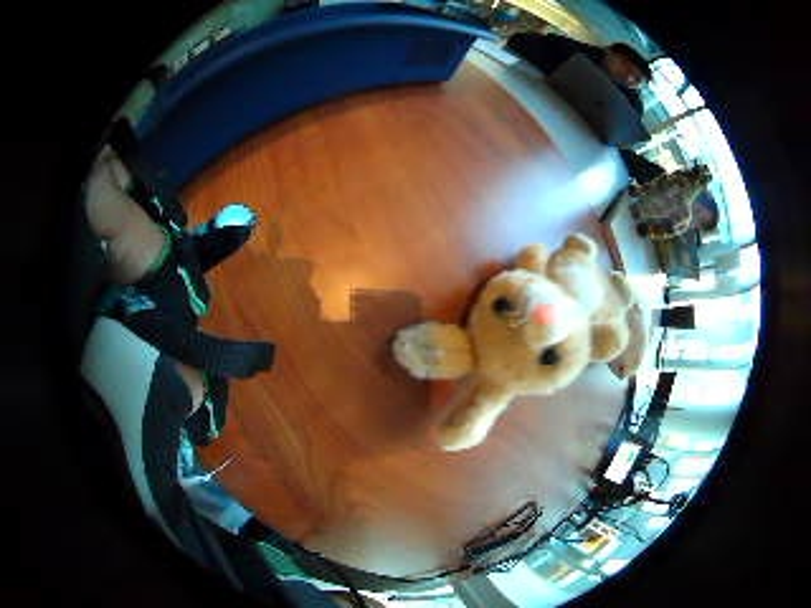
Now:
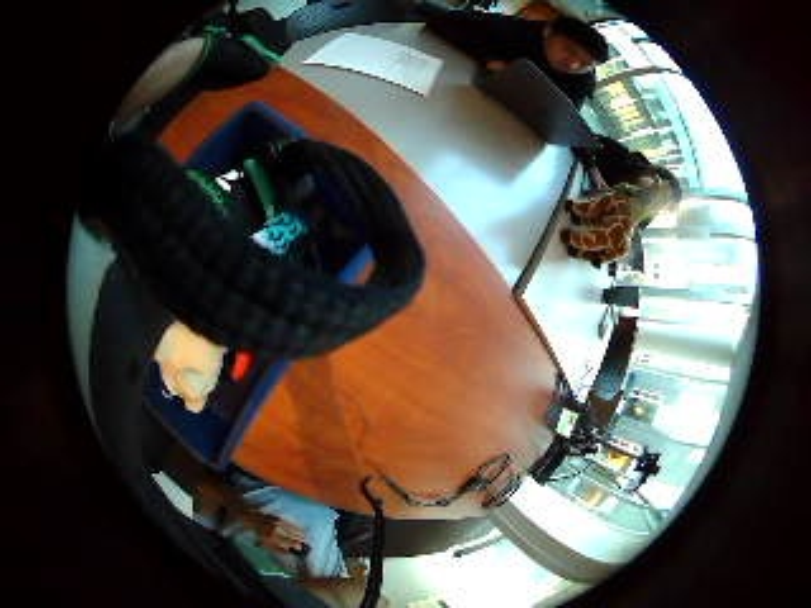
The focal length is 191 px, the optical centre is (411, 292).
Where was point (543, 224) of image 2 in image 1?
[611, 189]
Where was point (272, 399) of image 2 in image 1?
[240, 171]
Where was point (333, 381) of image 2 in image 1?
[351, 165]
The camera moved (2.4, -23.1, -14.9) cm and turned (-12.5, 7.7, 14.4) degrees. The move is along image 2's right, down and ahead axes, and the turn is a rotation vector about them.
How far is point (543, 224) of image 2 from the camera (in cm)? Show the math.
Same point in image 1: (611, 189)
Lens distortion: too large to triangulate
Estimated depth ≈ 39.7 cm
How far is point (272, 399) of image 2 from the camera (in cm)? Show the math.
Same point in image 1: (240, 171)
Lens distortion: too large to triangulate
Estimated depth ≈ 21.1 cm
